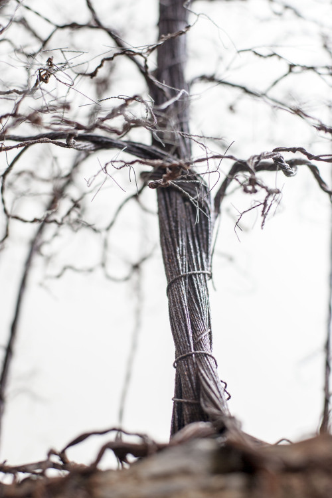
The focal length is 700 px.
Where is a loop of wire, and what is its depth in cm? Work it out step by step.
Position in the image: (186, 275)
Edge pixels: (167, 284), (208, 270)
Size in the image = √((208 − 167)² + (284 − 270)²) = 43 px
Physical size ≈ 2.0 cm
Depth = focal length × physical size ÷ size in the image = 700 × 2.0 ÷ 43 = 32.6 cm
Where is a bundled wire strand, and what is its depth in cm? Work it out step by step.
Position in the image: (191, 305)
Edge pixels: (181, 183), (199, 420)
Size in the image = √((199 − 181)² + (420 − 183)²) = 238 px
Physical size ≈ 10.9 cm
Depth = focal length × physical size ÷ size in the image = 700 × 10.9 ÷ 238 = 32.1 cm
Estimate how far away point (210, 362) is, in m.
0.310
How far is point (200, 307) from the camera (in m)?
0.322
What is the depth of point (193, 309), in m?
0.321
